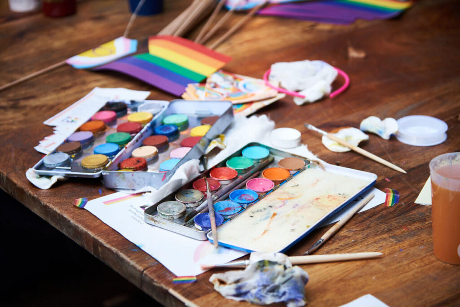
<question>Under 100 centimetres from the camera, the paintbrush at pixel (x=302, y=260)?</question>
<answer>yes</answer>
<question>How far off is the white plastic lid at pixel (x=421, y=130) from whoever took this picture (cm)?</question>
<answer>92.2</answer>
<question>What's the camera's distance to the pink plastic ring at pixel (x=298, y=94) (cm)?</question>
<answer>100.6</answer>
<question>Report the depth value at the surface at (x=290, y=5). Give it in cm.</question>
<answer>137.9</answer>
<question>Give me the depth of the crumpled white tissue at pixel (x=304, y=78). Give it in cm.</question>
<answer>104.5</answer>
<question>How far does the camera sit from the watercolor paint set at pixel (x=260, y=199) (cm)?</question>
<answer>77.0</answer>
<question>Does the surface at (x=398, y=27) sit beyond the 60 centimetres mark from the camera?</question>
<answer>yes</answer>
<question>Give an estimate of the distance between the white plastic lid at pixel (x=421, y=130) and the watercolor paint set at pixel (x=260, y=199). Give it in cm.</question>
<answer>26.8</answer>
